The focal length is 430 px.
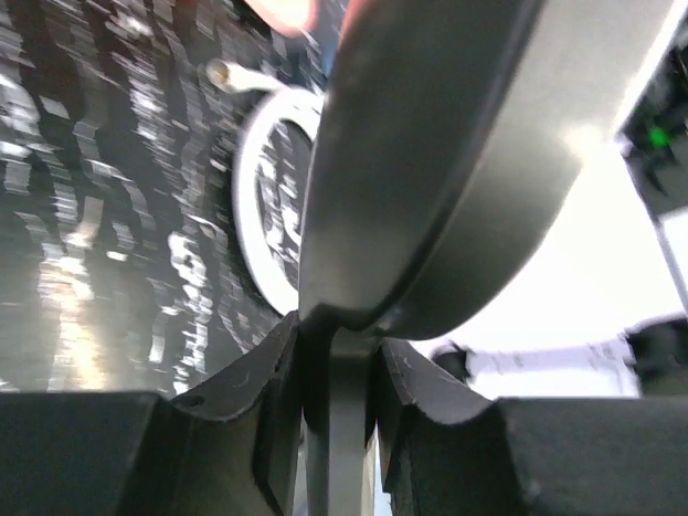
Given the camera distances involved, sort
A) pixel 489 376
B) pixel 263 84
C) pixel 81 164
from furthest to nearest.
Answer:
pixel 489 376
pixel 263 84
pixel 81 164

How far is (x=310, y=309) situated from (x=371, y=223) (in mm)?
37

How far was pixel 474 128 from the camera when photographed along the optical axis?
61 mm

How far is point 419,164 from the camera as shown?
0.237 ft

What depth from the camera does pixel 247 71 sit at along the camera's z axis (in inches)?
16.76

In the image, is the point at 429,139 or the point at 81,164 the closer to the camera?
the point at 429,139

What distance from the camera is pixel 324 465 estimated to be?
112 millimetres

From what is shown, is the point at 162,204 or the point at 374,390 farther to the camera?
the point at 162,204

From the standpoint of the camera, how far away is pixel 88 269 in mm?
266

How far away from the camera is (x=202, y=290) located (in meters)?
0.353

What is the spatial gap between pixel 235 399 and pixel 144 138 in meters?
0.293

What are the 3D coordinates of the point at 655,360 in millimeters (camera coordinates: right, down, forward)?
(346, 114, 471)

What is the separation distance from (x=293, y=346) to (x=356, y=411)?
23 mm

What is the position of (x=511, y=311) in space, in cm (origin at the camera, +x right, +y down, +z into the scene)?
(34.4, 10.9, 87.9)

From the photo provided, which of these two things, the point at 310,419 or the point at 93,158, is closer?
the point at 310,419

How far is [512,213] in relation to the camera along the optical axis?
6.7 centimetres

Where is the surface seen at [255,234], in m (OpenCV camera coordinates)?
(-0.081, -0.021, 0.397)

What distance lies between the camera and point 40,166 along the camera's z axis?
247 mm

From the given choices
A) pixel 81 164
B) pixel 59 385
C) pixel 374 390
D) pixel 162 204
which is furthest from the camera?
pixel 162 204

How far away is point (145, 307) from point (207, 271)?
0.227 ft

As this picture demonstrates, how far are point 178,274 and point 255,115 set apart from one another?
0.173 metres

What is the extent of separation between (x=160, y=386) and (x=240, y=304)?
0.357 feet

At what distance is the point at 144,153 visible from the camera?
1.031 feet
